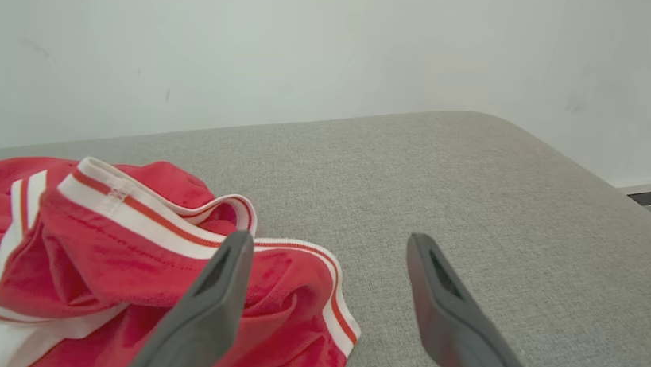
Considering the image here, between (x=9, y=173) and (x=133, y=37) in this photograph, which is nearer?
(x=9, y=173)

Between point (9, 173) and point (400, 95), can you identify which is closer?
point (9, 173)

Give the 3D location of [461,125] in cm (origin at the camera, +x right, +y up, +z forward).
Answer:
(16.4, 7.0, 47.1)

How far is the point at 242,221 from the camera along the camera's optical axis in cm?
21.7

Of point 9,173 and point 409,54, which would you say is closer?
point 9,173

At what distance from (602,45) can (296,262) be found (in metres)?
0.799

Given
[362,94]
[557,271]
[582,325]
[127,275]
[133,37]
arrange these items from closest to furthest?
[127,275] < [582,325] < [557,271] < [133,37] < [362,94]

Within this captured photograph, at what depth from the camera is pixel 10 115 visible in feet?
1.906

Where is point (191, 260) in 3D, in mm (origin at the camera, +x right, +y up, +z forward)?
(-54, -31, 157)

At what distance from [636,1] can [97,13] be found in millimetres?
871

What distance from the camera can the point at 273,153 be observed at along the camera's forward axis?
0.379 metres

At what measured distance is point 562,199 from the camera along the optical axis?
0.320 meters

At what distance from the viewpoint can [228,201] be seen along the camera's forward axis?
0.689 feet

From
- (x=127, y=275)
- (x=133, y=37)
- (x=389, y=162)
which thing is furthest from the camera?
(x=133, y=37)

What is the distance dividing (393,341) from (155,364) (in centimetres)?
15.8

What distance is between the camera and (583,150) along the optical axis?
0.824 m

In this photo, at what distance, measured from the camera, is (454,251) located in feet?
0.840

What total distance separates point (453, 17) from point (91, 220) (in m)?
0.622

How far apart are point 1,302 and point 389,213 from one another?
22.4 cm

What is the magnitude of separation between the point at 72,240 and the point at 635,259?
0.327 m

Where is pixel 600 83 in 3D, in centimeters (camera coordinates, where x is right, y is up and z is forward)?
(53.2, 19.3, 73.8)

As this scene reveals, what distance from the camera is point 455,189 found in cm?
32.3

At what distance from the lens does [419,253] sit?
9.6 centimetres
